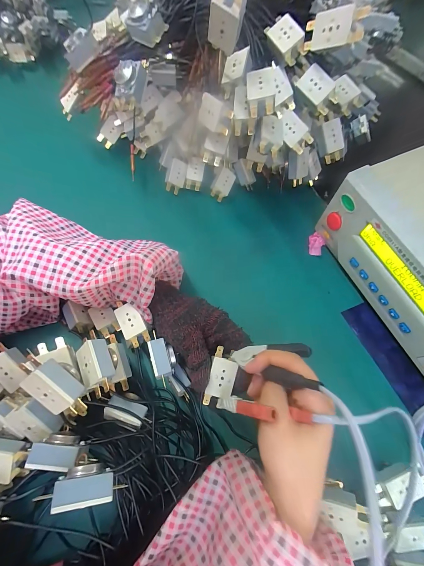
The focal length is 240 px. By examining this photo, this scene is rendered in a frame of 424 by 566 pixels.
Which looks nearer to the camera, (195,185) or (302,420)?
(302,420)

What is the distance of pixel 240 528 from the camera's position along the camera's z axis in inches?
6.44

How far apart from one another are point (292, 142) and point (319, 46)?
8.8 centimetres

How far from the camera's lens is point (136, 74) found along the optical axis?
291mm

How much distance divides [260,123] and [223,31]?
8.3cm

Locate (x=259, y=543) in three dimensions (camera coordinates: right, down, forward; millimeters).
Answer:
(31, 169, 140)

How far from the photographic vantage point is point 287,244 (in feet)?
1.32

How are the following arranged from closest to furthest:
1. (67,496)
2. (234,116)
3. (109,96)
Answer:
(67,496) → (234,116) → (109,96)

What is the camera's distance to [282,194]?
1.436 ft

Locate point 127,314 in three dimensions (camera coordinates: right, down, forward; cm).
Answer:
(-9.5, 3.8, 26.5)

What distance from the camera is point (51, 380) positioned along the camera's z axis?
0.17 metres

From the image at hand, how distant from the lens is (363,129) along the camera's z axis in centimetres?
40.3

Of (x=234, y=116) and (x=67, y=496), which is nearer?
(x=67, y=496)

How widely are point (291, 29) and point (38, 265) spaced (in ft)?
1.26

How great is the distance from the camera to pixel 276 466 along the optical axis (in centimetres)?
17.0

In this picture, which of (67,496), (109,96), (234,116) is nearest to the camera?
(67,496)

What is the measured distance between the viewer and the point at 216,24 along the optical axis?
248mm

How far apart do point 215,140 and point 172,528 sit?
397mm

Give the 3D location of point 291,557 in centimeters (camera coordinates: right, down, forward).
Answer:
(4.8, 16.6, 13.0)

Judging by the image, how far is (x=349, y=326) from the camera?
0.34 meters

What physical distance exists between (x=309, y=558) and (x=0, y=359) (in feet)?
0.99

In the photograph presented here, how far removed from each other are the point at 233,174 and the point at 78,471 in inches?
16.65

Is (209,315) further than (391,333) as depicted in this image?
No
